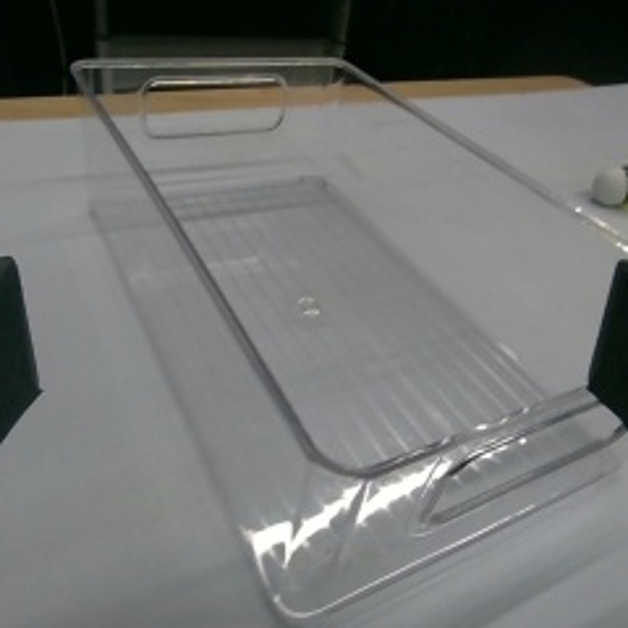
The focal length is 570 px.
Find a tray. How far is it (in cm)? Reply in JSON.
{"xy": [367, 278], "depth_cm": 30.2}
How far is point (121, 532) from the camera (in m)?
0.176
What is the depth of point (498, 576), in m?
0.182
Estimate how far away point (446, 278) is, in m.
0.313
